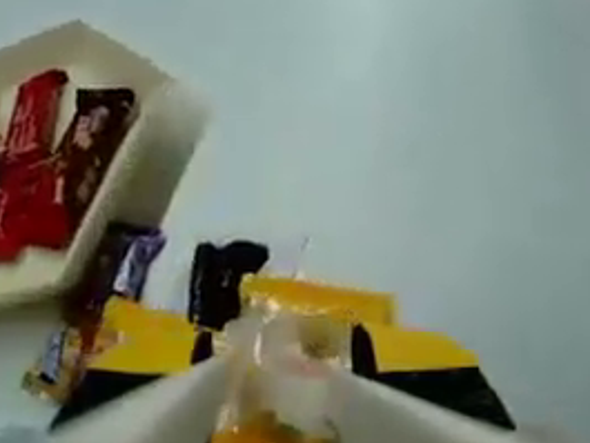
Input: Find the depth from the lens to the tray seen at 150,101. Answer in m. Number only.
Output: 0.207
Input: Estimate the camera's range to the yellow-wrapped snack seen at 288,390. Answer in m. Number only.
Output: 0.130
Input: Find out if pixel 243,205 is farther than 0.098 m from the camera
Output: yes
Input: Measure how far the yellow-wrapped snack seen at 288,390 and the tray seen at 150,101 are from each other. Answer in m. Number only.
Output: 0.145
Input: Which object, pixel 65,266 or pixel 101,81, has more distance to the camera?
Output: pixel 101,81
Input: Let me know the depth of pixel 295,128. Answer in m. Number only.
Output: 0.226
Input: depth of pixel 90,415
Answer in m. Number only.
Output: 0.073
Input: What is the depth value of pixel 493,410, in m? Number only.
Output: 0.076
